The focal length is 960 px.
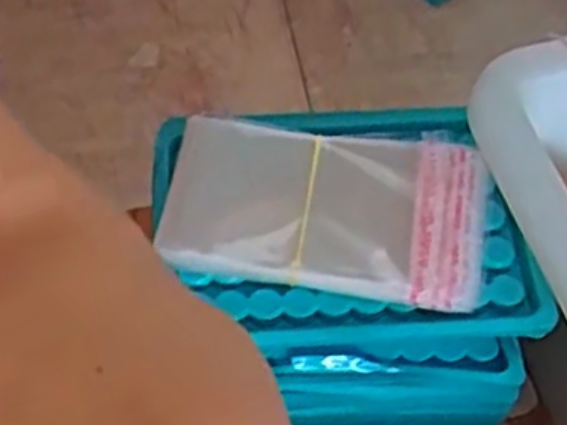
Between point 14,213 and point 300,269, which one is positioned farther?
point 300,269

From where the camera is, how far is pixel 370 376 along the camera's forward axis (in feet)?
1.110

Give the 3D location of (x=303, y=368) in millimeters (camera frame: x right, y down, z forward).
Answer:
(7, 54, 334)

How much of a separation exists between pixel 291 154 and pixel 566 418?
0.164 metres

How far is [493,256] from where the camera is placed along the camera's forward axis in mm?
327

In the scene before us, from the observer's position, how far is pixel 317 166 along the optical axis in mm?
339

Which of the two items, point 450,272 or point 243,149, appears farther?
point 243,149

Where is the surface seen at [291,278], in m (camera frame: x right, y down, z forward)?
(0.003, 0.022, 0.318)

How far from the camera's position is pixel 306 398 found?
1.124 ft

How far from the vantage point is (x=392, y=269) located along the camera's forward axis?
1.037 feet

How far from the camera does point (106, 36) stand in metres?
1.272

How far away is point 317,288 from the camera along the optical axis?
0.318 m

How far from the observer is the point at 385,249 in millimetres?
318

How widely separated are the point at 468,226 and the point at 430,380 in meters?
0.057

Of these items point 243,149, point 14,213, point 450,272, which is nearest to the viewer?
point 14,213

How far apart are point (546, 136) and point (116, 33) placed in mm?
992

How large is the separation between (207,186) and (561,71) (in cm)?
13.2

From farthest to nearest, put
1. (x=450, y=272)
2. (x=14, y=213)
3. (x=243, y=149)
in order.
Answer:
(x=243, y=149)
(x=450, y=272)
(x=14, y=213)

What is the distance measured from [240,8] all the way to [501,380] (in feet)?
3.233

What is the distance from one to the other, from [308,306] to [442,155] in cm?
7.2

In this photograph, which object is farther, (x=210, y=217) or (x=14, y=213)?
(x=210, y=217)

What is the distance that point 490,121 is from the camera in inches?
13.42

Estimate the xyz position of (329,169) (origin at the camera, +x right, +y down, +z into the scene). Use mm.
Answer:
(16, -15, 338)
